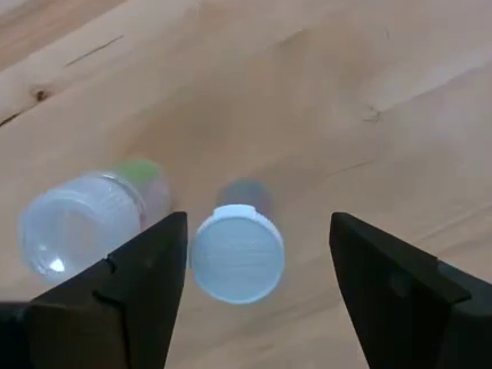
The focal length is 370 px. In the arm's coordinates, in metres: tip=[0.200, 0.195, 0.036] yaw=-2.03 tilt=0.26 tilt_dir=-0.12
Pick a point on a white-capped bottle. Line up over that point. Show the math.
White-capped bottle: pixel (238, 257)
Going straight down, the gripper lands at: (266, 230)
Gap right in the picture ~ -0.008 m
Gap up in the picture ~ -0.006 m
Picture right, in the arm's axes = (cos(yaw), sin(yaw)) = (cos(-2.03), sin(-2.03)) = (-0.443, -0.896)
Picture up, in the arm's axes = (-sin(yaw), cos(yaw)) = (0.896, -0.443)
Move = gap right * picture right + gap up * picture up = -0.008 * (-0.443, -0.896) + (-0.006) * (0.896, -0.443) = (-0.002, 0.010) m
Target = tip + move = (0.200, 0.195) + (-0.002, 0.010) = (0.198, 0.205) m
Distance to move = sqrt((-0.002)**2 + 0.010**2) = 0.010 m
Lined up already (within 0.02 m)? 0.010 < 0.02, so yes
